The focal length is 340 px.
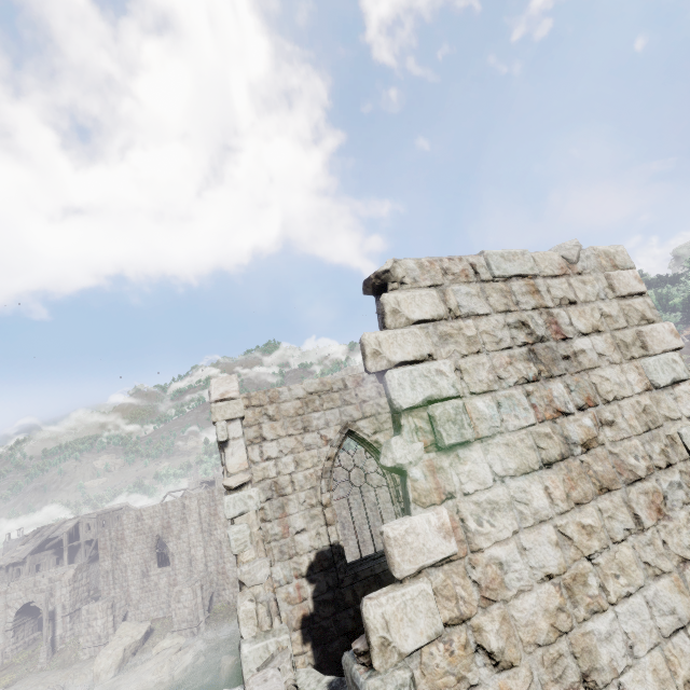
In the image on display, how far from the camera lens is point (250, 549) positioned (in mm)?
5316

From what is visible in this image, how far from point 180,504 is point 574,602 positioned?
3803cm

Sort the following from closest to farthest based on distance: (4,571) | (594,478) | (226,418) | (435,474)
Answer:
(435,474) → (594,478) → (226,418) → (4,571)

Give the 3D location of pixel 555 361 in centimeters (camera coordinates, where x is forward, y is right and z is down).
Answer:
(394, 241, 19)

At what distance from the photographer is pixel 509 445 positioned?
11.1ft

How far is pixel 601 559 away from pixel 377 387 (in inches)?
249

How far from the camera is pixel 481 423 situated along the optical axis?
3.36m

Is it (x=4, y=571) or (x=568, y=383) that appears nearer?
(x=568, y=383)

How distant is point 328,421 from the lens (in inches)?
338

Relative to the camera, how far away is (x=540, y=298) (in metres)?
4.24

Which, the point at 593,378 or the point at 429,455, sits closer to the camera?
the point at 429,455

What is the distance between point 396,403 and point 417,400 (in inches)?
8.2

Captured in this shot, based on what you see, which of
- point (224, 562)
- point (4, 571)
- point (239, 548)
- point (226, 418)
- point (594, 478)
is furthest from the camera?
point (4, 571)

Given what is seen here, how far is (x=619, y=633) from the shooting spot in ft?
9.95

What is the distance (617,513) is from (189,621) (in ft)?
118

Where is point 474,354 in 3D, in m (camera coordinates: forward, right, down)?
(3.64, 1.37, 0.10)

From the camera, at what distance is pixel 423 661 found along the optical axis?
251 centimetres

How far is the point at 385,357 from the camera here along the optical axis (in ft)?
10.6

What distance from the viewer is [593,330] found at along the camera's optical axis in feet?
14.2

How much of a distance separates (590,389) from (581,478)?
3.41 ft

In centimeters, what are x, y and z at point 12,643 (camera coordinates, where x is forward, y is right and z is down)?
(3231, -3115, 2792)

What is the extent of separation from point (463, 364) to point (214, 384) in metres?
5.05

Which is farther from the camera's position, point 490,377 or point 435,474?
point 490,377
